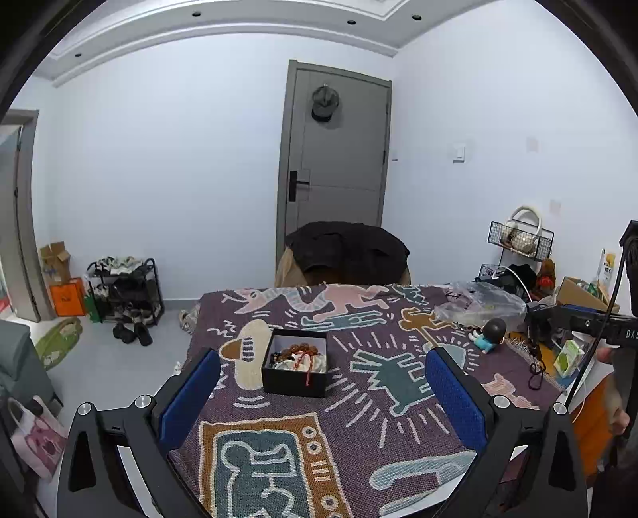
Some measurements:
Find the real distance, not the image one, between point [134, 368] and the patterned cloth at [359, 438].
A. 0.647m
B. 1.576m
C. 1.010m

B. 1.576m

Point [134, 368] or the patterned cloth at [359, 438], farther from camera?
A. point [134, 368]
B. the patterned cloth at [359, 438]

A. point [134, 368]

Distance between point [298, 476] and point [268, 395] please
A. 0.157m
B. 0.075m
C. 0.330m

A. 0.157m

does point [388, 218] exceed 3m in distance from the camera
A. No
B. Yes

A. No

